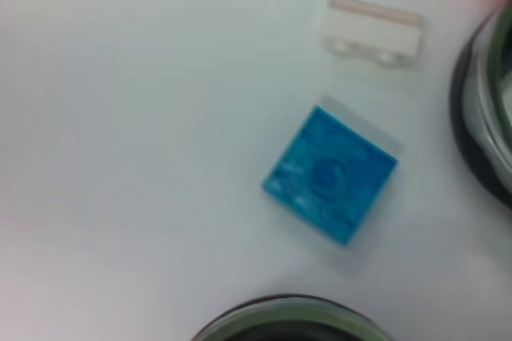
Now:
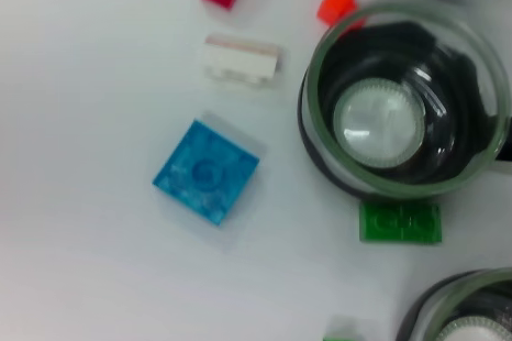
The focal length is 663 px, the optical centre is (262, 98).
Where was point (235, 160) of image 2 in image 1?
[365, 160]
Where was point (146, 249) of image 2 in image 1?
[250, 268]
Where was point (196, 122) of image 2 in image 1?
[316, 109]
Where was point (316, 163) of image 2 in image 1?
[478, 170]
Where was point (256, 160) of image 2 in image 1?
[393, 161]
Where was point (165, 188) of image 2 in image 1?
[275, 192]
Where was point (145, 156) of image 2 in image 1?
[248, 150]
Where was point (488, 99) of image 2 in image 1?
out of view
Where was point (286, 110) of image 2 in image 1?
[427, 97]
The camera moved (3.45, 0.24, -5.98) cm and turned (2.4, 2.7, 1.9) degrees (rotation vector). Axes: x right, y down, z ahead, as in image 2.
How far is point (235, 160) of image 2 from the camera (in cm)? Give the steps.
Match in image 1: (365, 160)
Lens distortion: small
Without the rotation = (365, 160) rotated by (-2.4, -2.7, -1.9) degrees = (336, 185)
Parallax in x = 336 − 235 = 101 px
Pixels from centre = 336 − 262 = 74 px
Depth = (focal length × move right − pixels from centre × move ahead) ÷ parallax = (663 × 3.45 − 74 × (-5.98)) ÷ 101 = (2287.35 − (-442.52)) ÷ 101 = 2729.87 ÷ 101 = 27.0 cm
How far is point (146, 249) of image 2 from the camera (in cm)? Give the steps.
Match in image 1: (250, 268)
Lens distortion: small
Without the rotation = (250, 268) rotated by (-2.4, -2.7, -1.9) degrees = (225, 299)
Parallax in x = 225 − 146 = 79 px
Pixels from centre = 225 − 262 = -37 px
Depth = (focal length × move right − pixels from centre × move ahead) ÷ parallax = (663 × 3.45 − (-37) × (-5.98)) ÷ 79 = (2287.35 − 221.26) ÷ 79 = 2066.09 ÷ 79 = 26.2 cm
